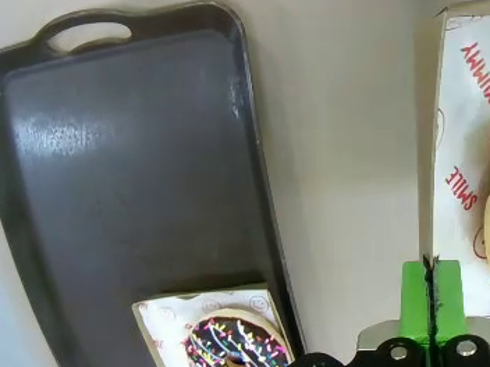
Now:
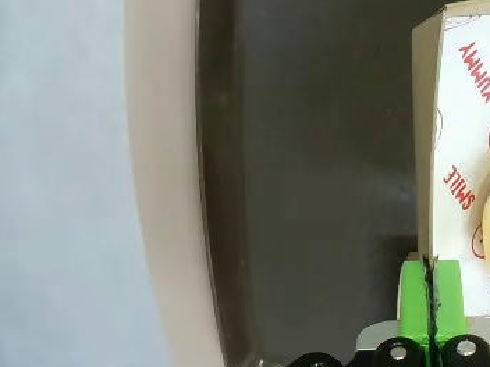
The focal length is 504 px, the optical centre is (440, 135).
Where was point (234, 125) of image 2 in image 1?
[26, 213]
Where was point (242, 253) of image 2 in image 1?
[59, 308]
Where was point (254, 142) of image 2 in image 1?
[39, 223]
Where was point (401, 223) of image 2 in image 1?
[144, 272]
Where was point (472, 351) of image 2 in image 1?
on the gripper
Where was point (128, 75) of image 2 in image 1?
out of view
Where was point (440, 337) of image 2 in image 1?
on the gripper
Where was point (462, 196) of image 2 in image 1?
moved
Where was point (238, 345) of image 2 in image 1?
out of view
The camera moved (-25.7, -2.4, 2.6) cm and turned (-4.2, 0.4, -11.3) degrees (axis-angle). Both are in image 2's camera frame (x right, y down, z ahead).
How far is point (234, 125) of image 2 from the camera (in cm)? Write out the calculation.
Match in image 1: (26, 213)
Lens distortion: too large to triangulate
Estimated depth ≈ 33.0 cm
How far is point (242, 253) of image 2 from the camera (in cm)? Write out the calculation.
Match in image 1: (59, 308)
Lens distortion: too large to triangulate
Estimated depth ≈ 36.0 cm
